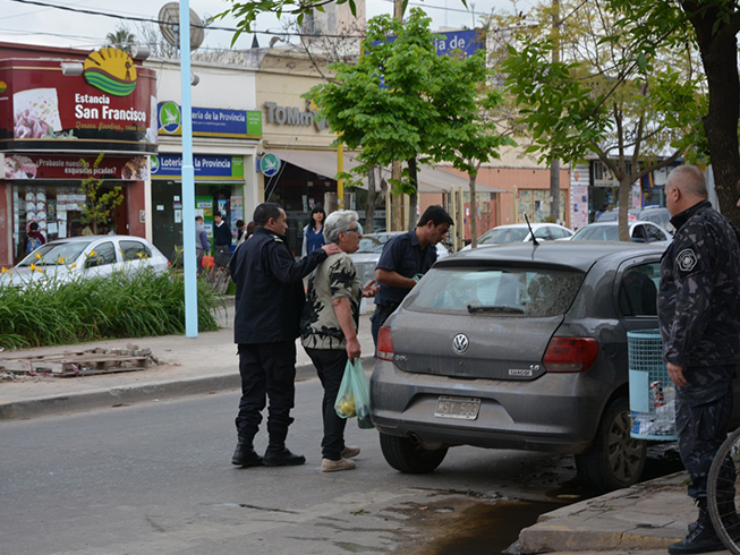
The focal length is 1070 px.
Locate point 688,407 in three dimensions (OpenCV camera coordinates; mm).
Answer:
(1551, 632, 5215)

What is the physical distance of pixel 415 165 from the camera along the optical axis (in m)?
21.2

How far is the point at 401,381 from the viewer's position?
277 inches

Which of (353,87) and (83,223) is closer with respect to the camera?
(353,87)

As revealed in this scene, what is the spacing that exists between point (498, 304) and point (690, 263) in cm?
193

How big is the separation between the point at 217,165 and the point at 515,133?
9.01 m

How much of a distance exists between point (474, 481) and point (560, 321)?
1.47 metres

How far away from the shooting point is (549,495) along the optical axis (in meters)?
7.05

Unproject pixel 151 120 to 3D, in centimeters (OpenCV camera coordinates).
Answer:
(-599, -430, 2913)

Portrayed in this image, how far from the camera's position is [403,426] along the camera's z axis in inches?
273

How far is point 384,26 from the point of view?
21.7 metres

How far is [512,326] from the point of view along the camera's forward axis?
668cm

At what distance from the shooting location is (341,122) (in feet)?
70.0

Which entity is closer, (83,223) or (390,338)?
(390,338)

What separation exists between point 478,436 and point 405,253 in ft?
8.96

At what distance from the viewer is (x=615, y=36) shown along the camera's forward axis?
7949mm

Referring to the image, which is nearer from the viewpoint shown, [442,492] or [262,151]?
[442,492]

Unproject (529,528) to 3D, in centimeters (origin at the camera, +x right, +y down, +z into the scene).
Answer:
(85, 133, 567)

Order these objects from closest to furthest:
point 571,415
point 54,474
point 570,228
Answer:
point 571,415, point 54,474, point 570,228

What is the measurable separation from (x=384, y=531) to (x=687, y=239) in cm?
243

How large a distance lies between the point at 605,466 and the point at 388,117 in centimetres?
1474

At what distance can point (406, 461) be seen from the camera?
755cm

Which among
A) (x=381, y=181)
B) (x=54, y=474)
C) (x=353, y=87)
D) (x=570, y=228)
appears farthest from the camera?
(x=570, y=228)
